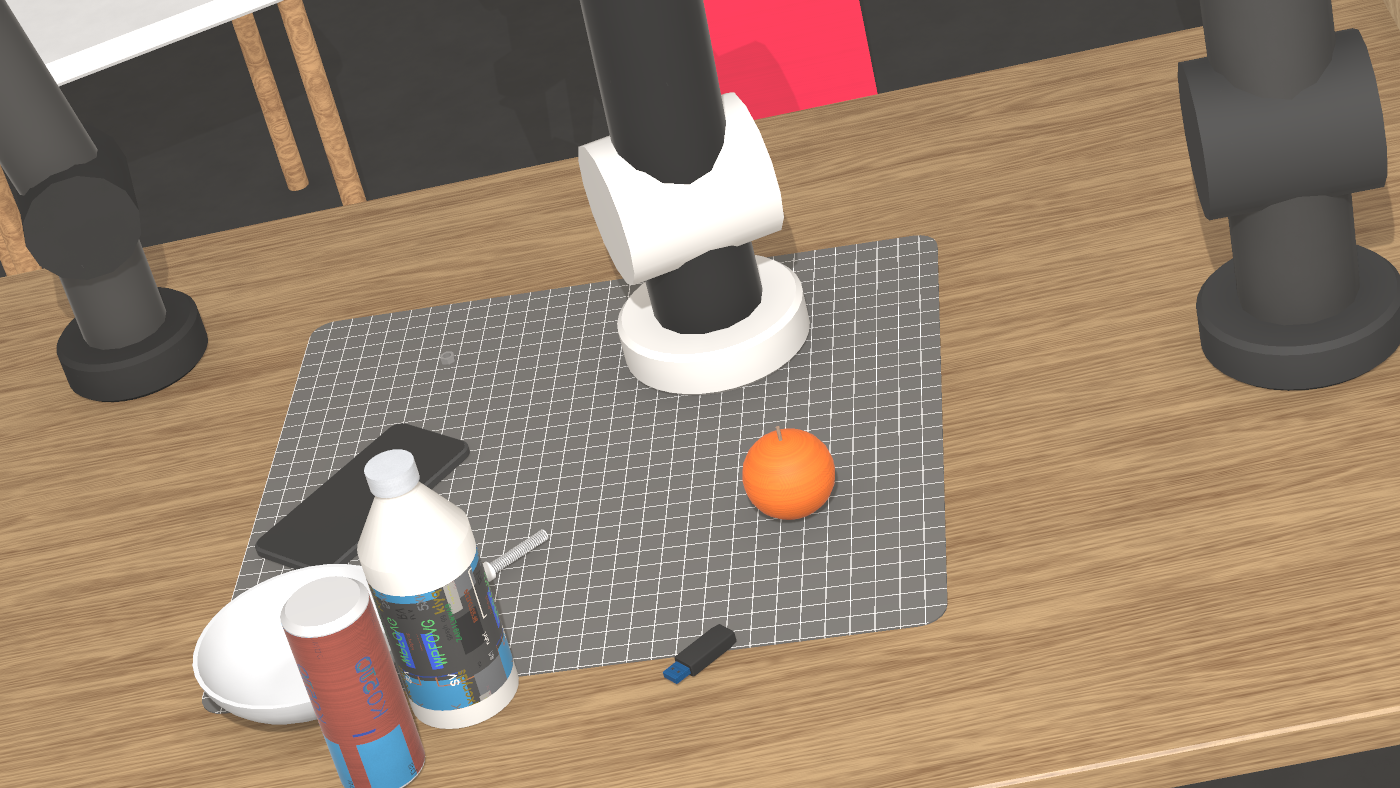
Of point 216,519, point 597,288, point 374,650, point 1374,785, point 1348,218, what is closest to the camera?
point 374,650

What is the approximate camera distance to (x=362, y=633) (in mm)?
1622

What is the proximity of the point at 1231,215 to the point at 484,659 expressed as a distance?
0.546 metres

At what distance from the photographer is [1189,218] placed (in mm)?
2017

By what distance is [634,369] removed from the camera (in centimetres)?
198.2

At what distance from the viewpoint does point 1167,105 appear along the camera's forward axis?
84.72 inches

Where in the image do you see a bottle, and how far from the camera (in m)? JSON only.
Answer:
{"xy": [433, 599], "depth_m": 1.665}

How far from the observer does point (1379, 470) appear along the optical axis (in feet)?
5.710

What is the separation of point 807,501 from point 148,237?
81.92 inches

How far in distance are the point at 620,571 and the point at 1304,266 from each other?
1.570ft

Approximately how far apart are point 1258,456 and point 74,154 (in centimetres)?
86.8

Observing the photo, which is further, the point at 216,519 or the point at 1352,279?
the point at 216,519

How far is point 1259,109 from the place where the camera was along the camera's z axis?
5.693ft

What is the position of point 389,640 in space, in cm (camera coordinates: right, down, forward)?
(-18.8, 14.9, 170.3)

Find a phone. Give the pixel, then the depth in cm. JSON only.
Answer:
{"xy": [350, 500], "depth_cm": 193.0}

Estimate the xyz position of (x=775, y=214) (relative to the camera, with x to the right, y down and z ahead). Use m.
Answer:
(0.051, -0.122, 1.917)

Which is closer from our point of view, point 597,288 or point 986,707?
point 986,707

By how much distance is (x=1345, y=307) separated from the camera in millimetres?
1827

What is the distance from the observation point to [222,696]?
1760 millimetres
